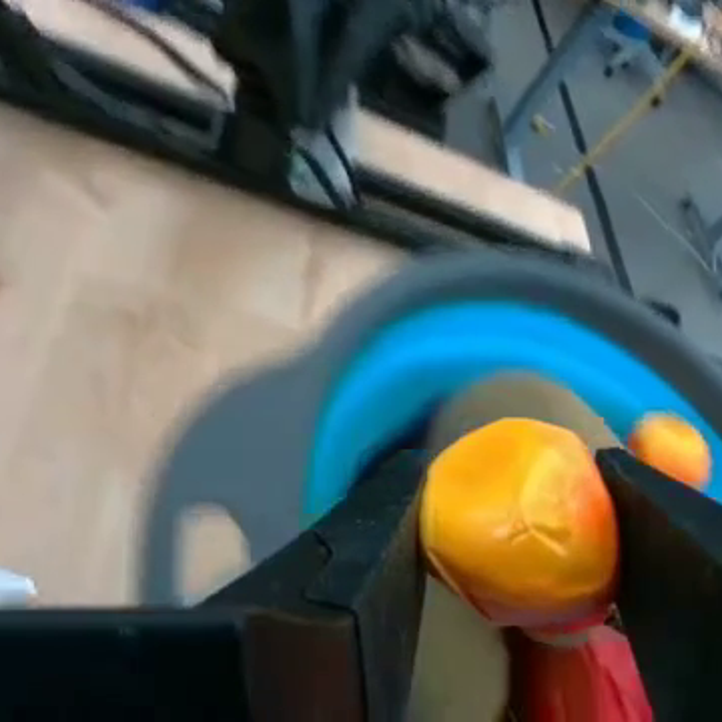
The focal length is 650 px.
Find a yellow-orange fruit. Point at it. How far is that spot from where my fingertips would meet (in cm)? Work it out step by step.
Where the fingertips would meet: pixel (509, 475), depth ~ 10.9 cm
Yellow-orange fruit: pixel (516, 502), depth ~ 8.6 cm
Ahead = object depth - fingertip depth = 8.6 - 10.9 = -2.3 cm
Right of the fingertips ~ -0.1 cm
Down from the fingertips ~ 0.0 cm
Total distance = sqrt(ahead**2 + right**2 + down**2) = sqrt((-2.3)**2 + (-0.1)**2 + 0.0**2) = 2.3 cm
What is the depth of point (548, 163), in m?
2.65
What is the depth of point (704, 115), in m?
4.16
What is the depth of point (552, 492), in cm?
8.7
